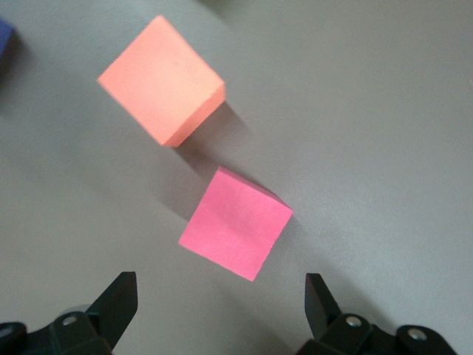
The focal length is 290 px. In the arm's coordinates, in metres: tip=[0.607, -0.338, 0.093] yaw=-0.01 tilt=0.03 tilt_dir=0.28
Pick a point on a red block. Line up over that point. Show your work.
Red block: pixel (236, 233)
Spot straight below the gripper: (222, 264)
Error right in the image ≈ 0.011 m
Error up in the image ≈ 0.022 m
Image right, in the arm's axes = (cos(yaw), sin(yaw)) = (cos(-0.01), sin(-0.01)) = (1.000, -0.010)
Image up, in the arm's axes = (-sin(yaw), cos(yaw)) = (0.010, 1.000)
Move = error right × image right + error up × image up = 0.011 × (1.000, -0.010) + 0.022 × (0.010, 1.000) = (0.011, 0.022) m
Target = tip + move = (0.607, -0.338) + (0.011, 0.022) = (0.618, -0.316) m
Length of the move = √(0.011² + 0.022²) = 0.025 m
Lined up already (within 0.02 m)? 0.025 ≥ 0.02, so no
